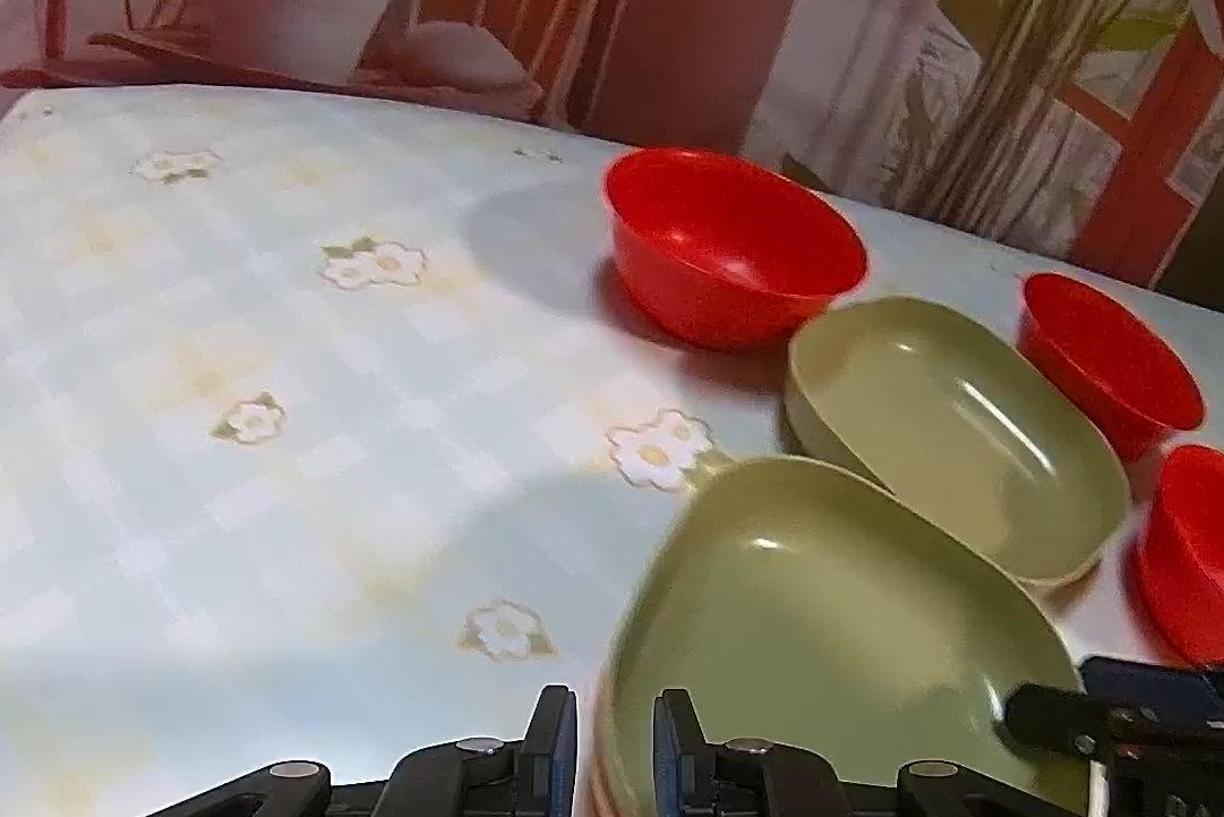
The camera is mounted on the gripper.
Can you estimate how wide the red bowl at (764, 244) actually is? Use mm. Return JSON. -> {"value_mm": 102}
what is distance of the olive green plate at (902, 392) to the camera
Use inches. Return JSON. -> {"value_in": 14.2}
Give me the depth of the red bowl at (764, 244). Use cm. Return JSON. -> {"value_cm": 38.2}
